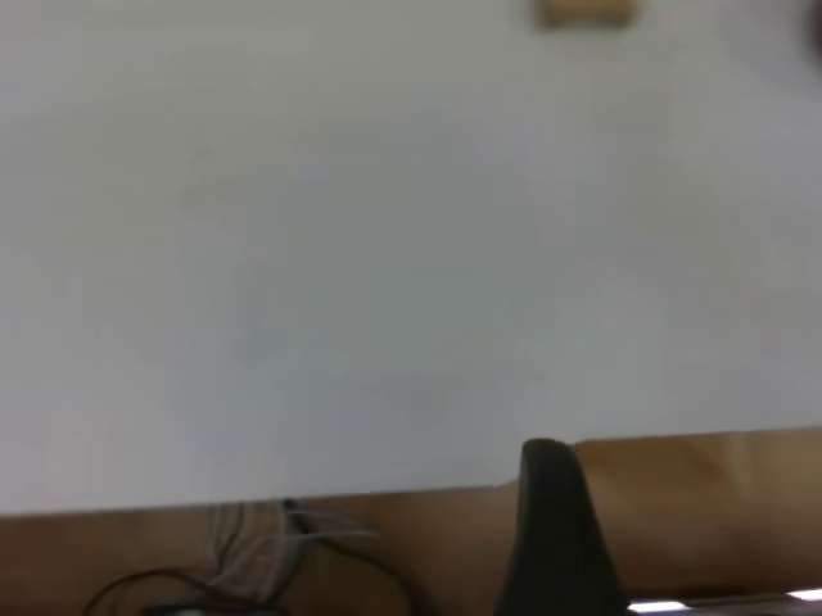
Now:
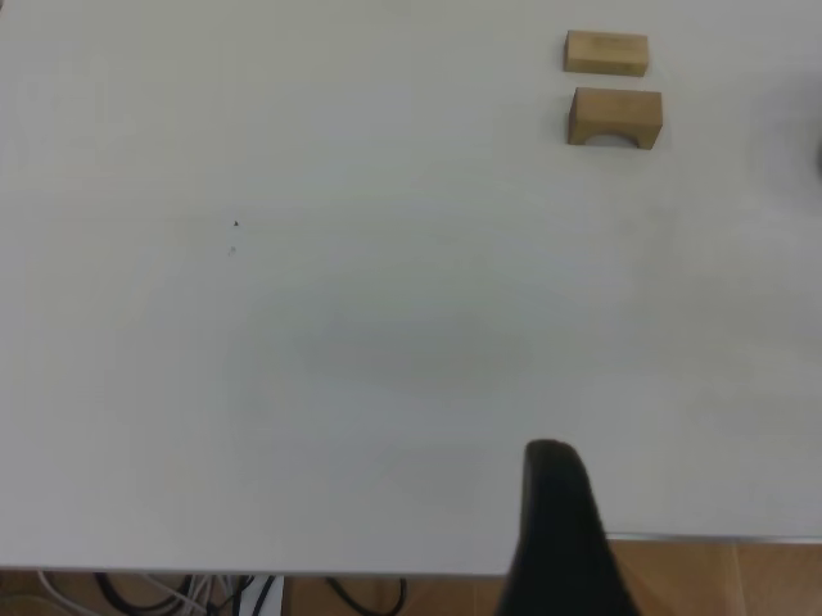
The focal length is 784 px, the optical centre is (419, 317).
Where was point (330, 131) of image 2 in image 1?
[290, 30]
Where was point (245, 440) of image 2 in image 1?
[246, 378]
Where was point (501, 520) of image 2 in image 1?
[497, 434]
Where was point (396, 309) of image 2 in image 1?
[379, 231]
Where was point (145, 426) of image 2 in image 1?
[147, 372]
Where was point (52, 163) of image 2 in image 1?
[0, 95]
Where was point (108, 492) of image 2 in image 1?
[122, 438]
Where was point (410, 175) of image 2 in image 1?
[380, 76]
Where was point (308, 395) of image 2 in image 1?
[301, 328]
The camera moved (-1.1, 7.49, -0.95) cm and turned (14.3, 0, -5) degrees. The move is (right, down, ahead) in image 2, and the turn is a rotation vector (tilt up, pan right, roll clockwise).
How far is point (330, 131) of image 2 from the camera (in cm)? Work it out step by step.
Same point in image 1: (290, 30)
Lens distortion: small
With the camera's turn undone = (290, 30) rotated by (-14.3, 0, 5) degrees = (313, 228)
Parallax in y = 228 - 131 = 97 px
Pixels from centre = 228 - 317 = -89 px
Depth = (focal length · move down - pixels from centre · move ahead) / parallax = (784 · 7.49 - (-89) · (-0.95)) / 97 = (5872.16 - 84.55) / 97 = 5787.61 / 97 = 59.7 cm
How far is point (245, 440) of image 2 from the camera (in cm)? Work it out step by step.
Same point in image 1: (246, 378)
Lens distortion: small
With the camera's turn undone = (246, 378) rotated by (-14.3, 0, 5) degrees = (224, 566)
Parallax in y = 566 - 440 = 126 px
Pixels from centre = 566 - 317 = 249 px
Depth = (focal length · move down - pixels from centre · move ahead) / parallax = (784 · 7.49 - 249 · (-0.95)) / 126 = (5872.16 - (-236.55)) / 126 = 6108.71 / 126 = 48.5 cm
